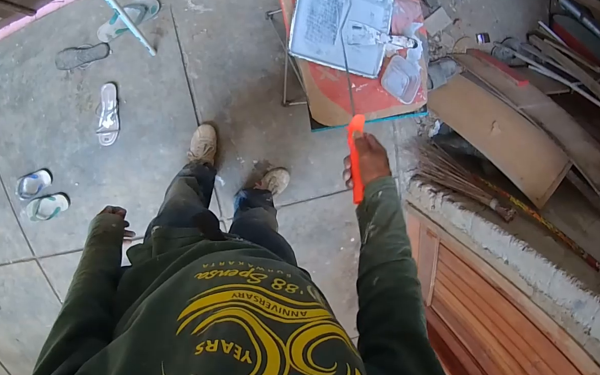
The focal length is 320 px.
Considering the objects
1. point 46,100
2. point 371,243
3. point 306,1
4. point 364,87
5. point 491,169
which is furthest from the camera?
point 491,169

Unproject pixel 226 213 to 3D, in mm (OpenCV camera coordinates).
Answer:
(-308, 110, 1292)

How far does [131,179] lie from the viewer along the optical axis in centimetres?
114.2

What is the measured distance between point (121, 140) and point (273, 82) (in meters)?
0.649

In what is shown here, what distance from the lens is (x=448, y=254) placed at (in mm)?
1341

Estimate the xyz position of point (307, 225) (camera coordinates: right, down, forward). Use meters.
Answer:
(0.035, 0.169, 1.421)

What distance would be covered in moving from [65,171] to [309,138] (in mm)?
1043

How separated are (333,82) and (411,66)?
0.846 ft

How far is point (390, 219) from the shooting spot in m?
0.455

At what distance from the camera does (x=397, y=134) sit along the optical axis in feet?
4.582

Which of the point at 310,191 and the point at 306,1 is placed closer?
the point at 306,1

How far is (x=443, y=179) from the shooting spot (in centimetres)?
124.9

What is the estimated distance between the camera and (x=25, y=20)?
31.56 inches

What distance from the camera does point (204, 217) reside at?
20.38 inches

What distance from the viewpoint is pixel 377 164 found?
0.491 m

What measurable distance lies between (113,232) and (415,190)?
49.21 inches

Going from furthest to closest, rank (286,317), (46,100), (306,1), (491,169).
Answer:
(491,169) → (46,100) → (306,1) → (286,317)

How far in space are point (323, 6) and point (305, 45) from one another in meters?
0.131

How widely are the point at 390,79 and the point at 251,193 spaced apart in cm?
65.1

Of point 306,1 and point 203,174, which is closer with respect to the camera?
point 306,1

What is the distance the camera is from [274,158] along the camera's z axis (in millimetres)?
1272

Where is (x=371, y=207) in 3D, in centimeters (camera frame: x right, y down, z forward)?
(11.5, 3.1, 49.7)

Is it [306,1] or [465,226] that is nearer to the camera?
[306,1]
